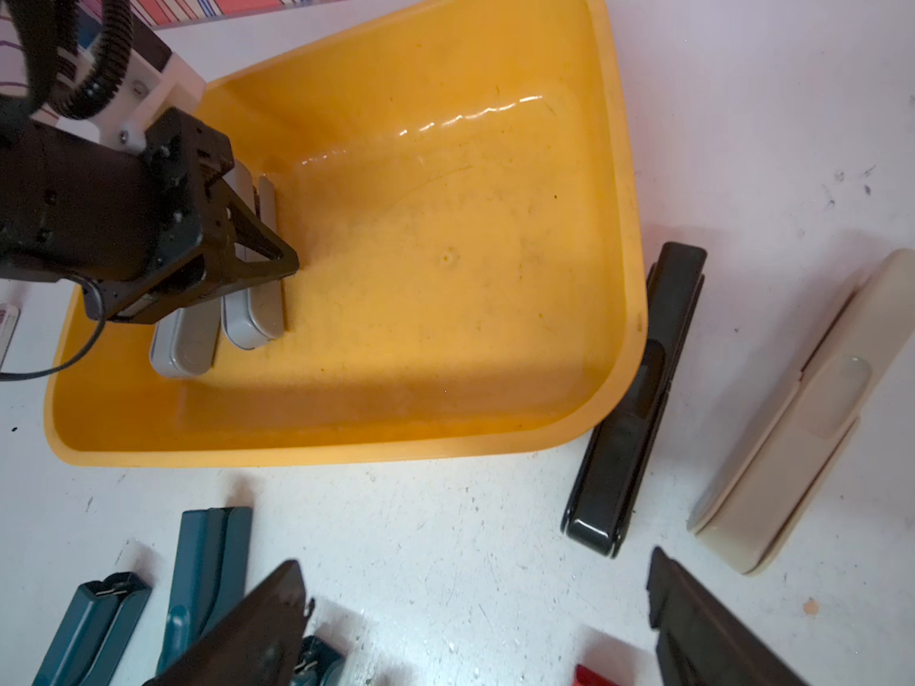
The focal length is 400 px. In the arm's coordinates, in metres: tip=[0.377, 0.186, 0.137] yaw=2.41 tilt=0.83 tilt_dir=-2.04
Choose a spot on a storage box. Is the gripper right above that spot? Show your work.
Storage box: pixel (627, 246)
Spot straight below the gripper: (554, 541)
Error right in the picture ~ 0.045 m
Error up in the picture ~ 0.109 m
Picture right, in the arm's axes = (cos(yaw), sin(yaw)) = (cos(2.41), sin(2.41)) = (-0.744, 0.668)
Picture up, in the arm's axes = (-sin(yaw), cos(yaw)) = (-0.668, -0.744)
Move = error right * picture right + error up * picture up = 0.045 * (-0.744, 0.668) + 0.109 * (-0.668, -0.744) = (-0.106, -0.051) m
New position = tip + move = (0.377, 0.186) + (-0.106, -0.051) = (0.271, 0.135) m
Distance to move = sqrt((-0.106)**2 + (-0.051)**2) = 0.118 m
Lined up (within 0.02 m)? 0.118 >= 0.02, so no
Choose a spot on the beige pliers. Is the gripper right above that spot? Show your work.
Beige pliers: pixel (813, 412)
Spot straight below the gripper: (554, 541)
Error right in the picture ~ 0.114 m
Error up in the picture ~ 0.051 m
Picture right, in the arm's axes = (cos(yaw), sin(yaw)) = (cos(2.41), sin(2.41)) = (-0.744, 0.668)
Picture up, in the arm's axes = (-sin(yaw), cos(yaw)) = (-0.668, -0.744)
Move = error right * picture right + error up * picture up = 0.114 * (-0.744, 0.668) + 0.051 * (-0.668, -0.744) = (-0.119, 0.038) m
New position = tip + move = (0.377, 0.186) + (-0.119, 0.038) = (0.258, 0.224) m
Distance to move = sqrt((-0.119)**2 + 0.038**2) = 0.125 m
Lined up (within 0.02 m)? 0.125 >= 0.02, so no
